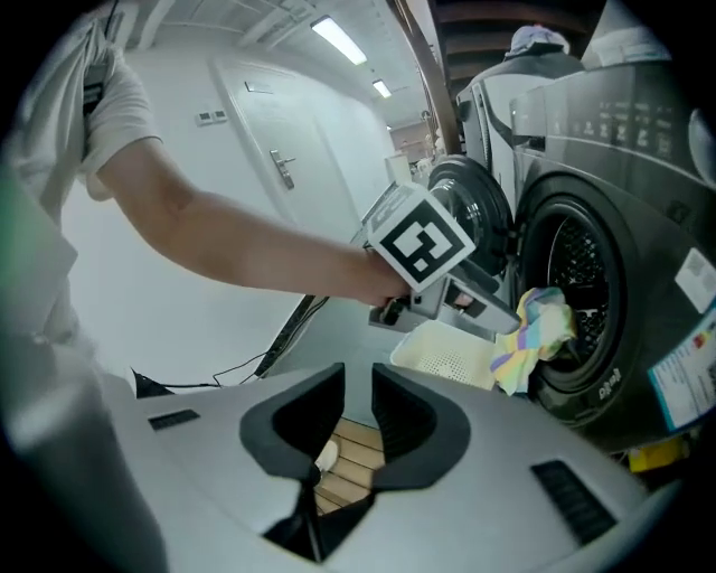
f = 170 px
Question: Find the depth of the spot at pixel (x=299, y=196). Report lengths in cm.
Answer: 128.1 centimeters

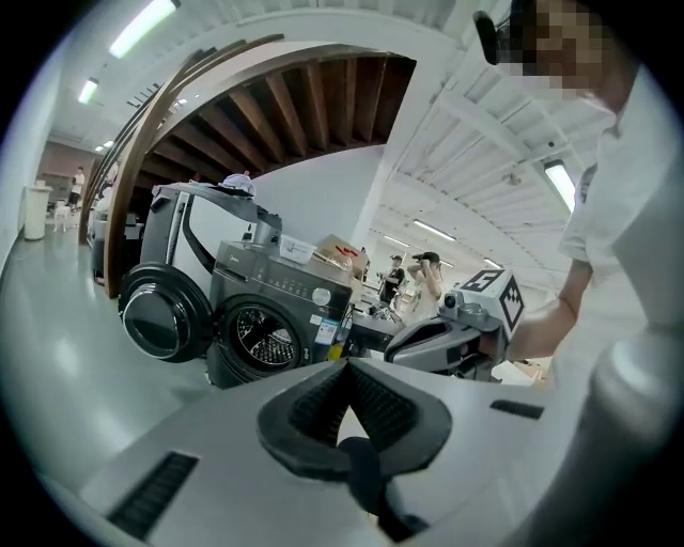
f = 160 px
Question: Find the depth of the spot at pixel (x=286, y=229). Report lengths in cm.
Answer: 198.7 centimeters

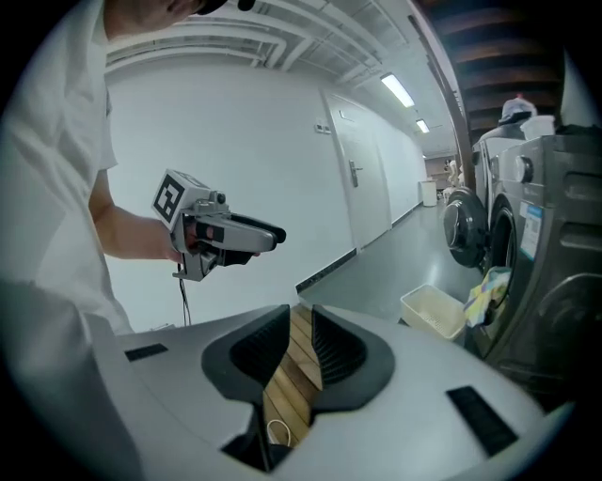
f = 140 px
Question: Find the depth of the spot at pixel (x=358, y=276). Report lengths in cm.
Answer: 128.4 centimeters

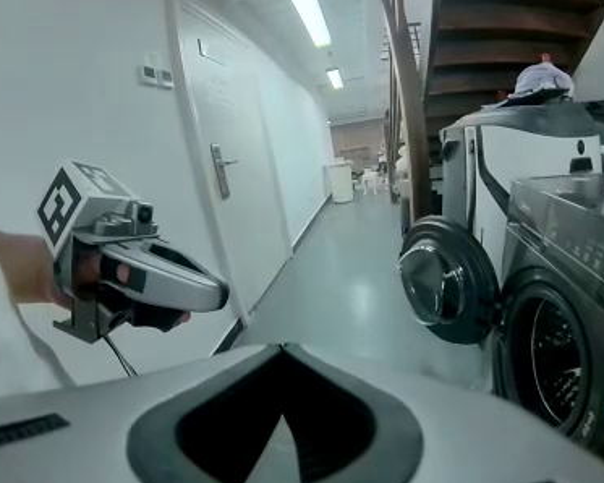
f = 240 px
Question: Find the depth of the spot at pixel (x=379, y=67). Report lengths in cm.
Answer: 348.7 centimeters

